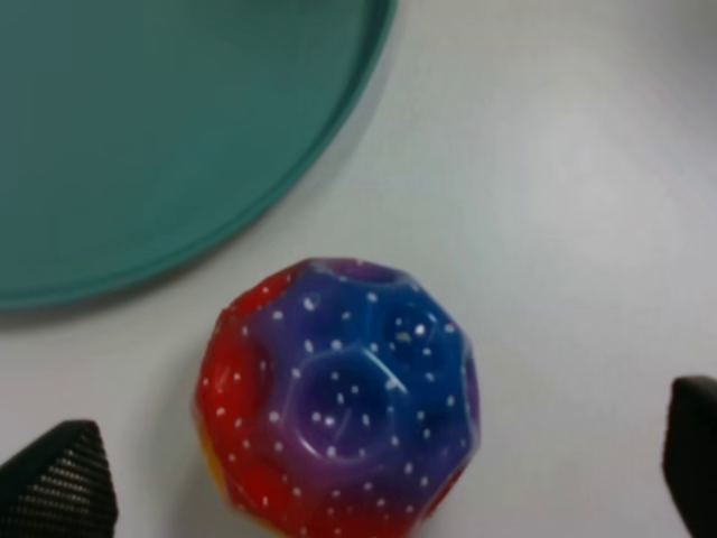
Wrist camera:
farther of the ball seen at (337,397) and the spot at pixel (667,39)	the spot at pixel (667,39)
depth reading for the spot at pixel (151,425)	188 millimeters
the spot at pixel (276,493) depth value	134 millimeters
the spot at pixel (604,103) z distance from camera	210 millimeters
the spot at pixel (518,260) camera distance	201 millimeters
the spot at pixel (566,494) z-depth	191 millimeters
